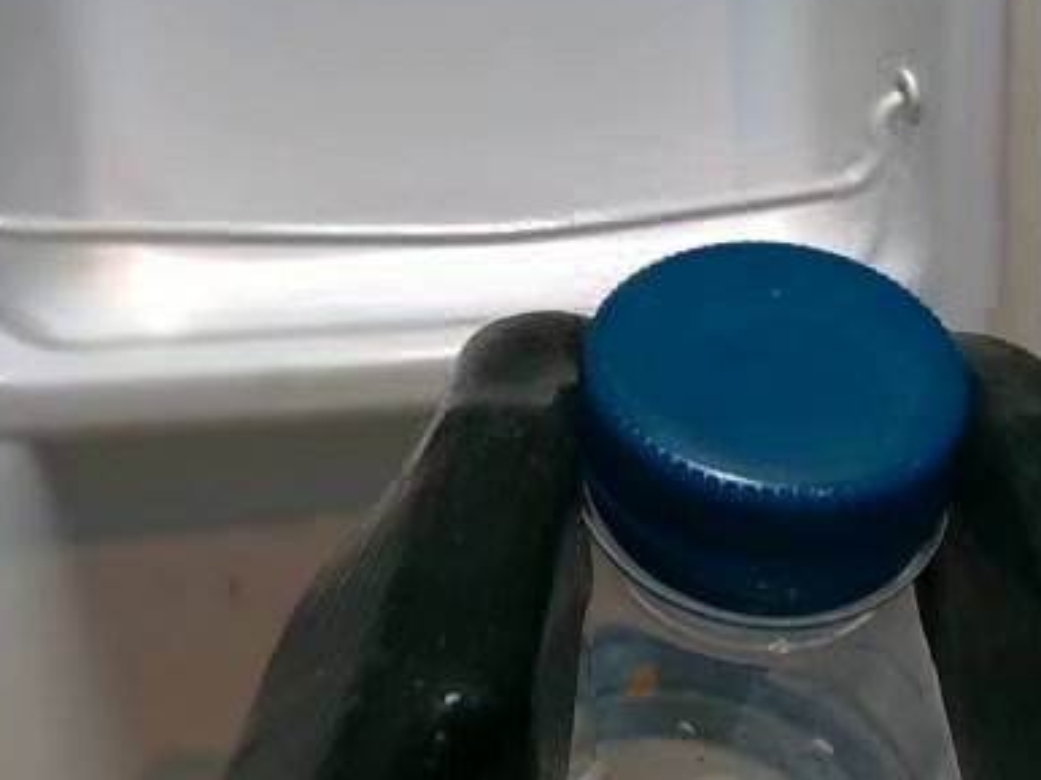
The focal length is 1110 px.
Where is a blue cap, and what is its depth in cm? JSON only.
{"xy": [778, 392], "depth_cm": 7.8}
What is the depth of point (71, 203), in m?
0.218
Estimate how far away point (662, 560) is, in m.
0.076
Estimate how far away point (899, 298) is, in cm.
8.8
